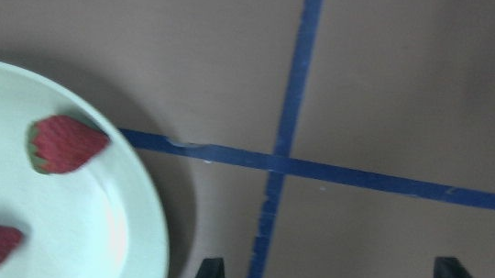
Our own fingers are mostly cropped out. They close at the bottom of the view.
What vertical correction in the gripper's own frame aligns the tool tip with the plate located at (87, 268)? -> It's 3.8 centimetres down in the gripper's frame.
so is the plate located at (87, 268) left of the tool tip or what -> yes
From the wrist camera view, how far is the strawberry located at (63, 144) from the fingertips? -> 14.5 centimetres.
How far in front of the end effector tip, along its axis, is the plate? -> That'd be 8.5 centimetres.
